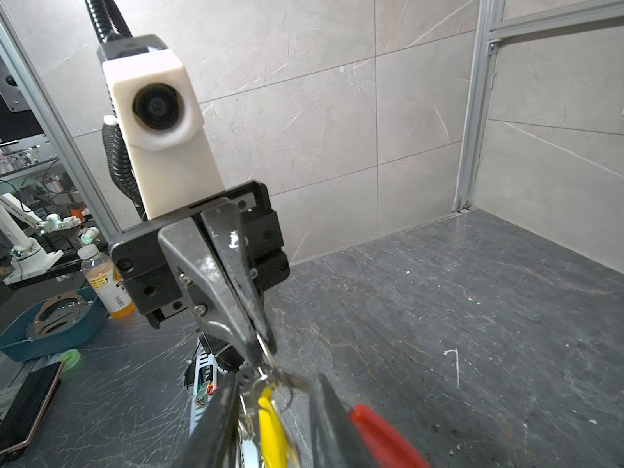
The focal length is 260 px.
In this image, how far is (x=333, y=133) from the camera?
71.8 cm

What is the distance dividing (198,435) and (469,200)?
1009 millimetres

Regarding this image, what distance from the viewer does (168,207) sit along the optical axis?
150mm

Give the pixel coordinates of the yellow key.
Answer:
(272,421)

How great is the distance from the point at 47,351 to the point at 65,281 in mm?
466

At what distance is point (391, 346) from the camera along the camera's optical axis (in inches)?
20.06

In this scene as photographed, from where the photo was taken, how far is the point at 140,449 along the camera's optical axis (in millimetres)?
390

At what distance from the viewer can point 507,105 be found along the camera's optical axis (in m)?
0.746

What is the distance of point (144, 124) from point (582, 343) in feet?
2.158

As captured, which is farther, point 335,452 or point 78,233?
point 78,233

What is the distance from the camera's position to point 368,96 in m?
0.708

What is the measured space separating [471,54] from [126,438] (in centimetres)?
110.4

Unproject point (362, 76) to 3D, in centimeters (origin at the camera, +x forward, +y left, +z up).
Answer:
(68.4, -12.1, 37.0)

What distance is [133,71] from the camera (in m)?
0.097

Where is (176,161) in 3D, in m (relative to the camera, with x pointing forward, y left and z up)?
(0.137, 0.076, 0.038)

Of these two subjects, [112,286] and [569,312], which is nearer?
[569,312]

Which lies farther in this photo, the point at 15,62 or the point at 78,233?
the point at 78,233

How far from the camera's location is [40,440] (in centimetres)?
40.8
